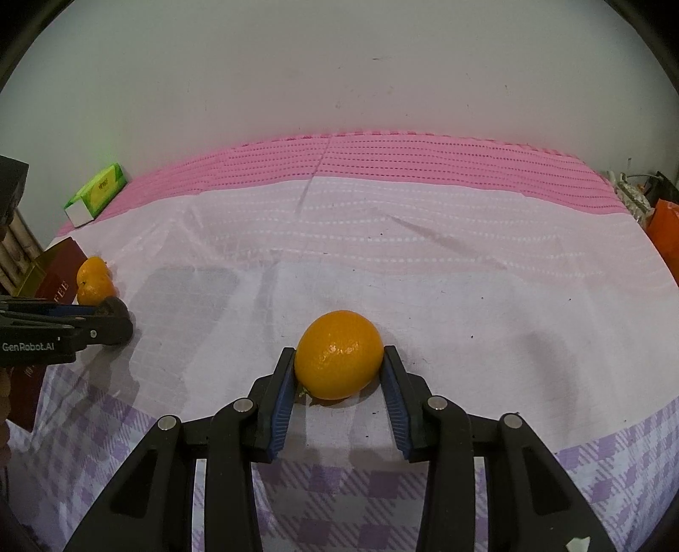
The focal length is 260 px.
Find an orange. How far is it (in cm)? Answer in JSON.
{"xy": [340, 351], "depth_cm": 9.5}
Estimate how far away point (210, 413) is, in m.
0.11
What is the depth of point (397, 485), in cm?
8.4
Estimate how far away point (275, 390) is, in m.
0.08
